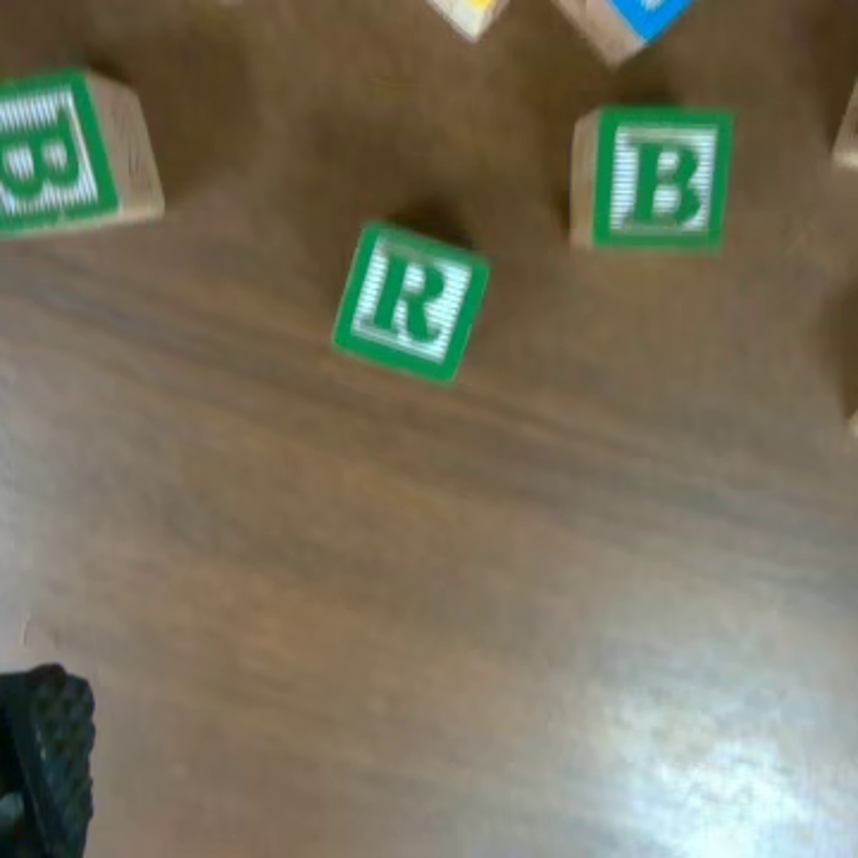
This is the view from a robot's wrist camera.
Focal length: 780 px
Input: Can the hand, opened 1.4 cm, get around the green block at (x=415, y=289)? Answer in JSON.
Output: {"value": false}
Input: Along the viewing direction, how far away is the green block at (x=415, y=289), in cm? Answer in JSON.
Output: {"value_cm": 17.7}
